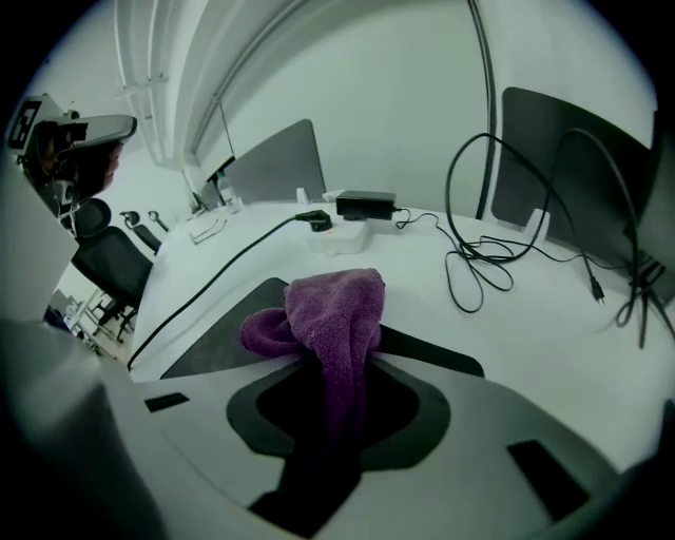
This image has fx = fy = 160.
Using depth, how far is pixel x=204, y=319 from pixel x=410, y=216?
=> 408 mm.
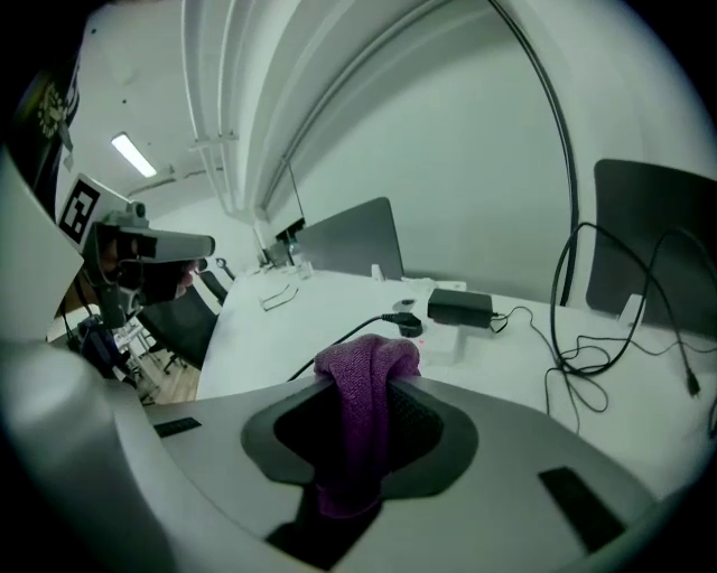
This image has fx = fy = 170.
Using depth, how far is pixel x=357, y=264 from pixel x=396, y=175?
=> 420 mm.
